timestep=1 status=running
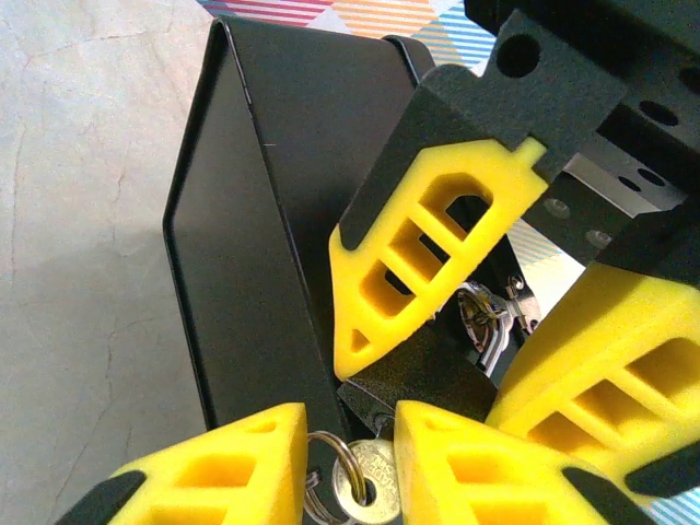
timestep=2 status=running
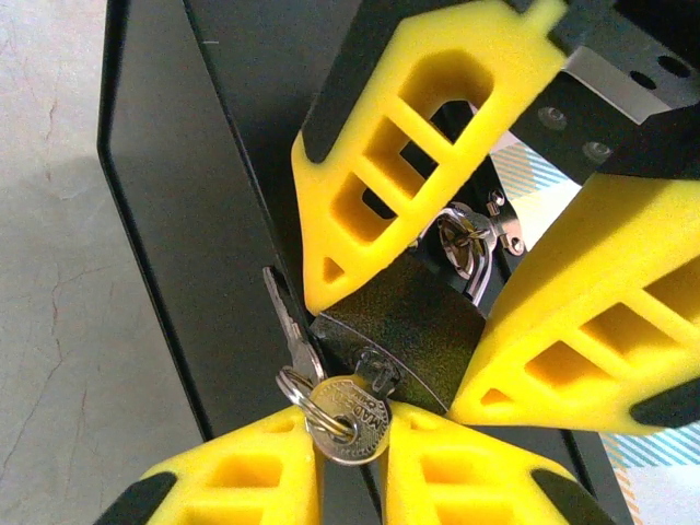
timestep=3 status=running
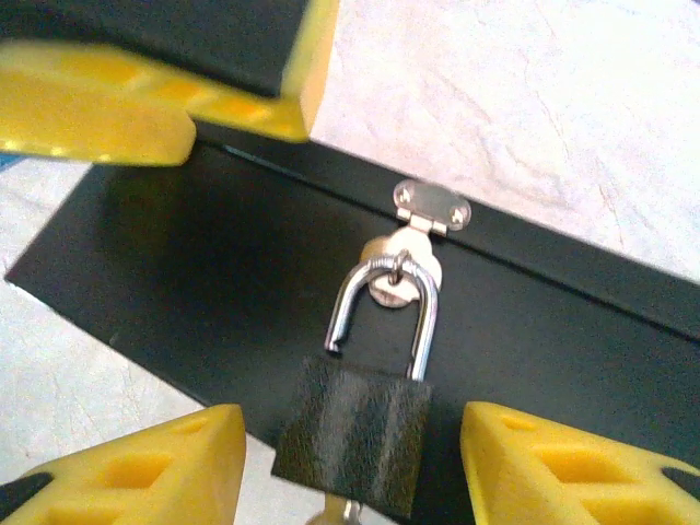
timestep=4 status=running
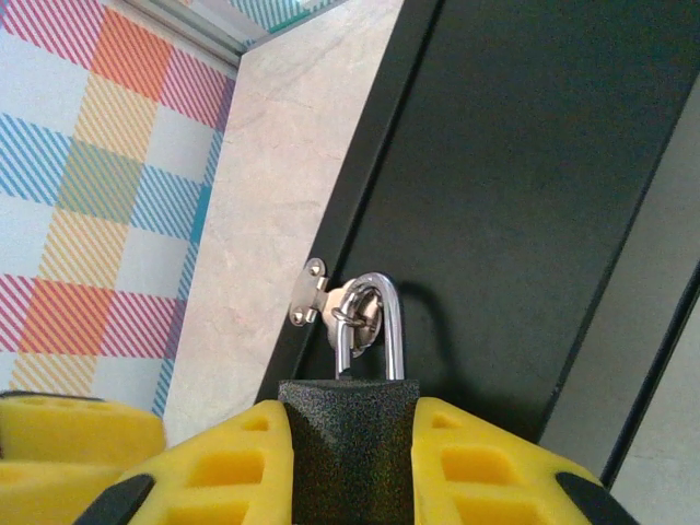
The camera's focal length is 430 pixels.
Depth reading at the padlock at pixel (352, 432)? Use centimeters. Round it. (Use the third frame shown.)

9 cm.

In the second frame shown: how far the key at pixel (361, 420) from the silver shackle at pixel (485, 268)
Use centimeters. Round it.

Close to 8 cm.

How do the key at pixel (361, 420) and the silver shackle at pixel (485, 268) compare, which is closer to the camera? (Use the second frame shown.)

The key sits closer.

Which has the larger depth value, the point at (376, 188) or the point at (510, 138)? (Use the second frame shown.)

The point at (510, 138) is the more distant one.

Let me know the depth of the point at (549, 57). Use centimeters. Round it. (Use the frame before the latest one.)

It's 38 cm away.

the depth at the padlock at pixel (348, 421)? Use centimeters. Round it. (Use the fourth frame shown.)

Maybe 8 cm.

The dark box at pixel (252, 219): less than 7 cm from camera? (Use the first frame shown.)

No

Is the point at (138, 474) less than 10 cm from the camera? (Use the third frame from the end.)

No

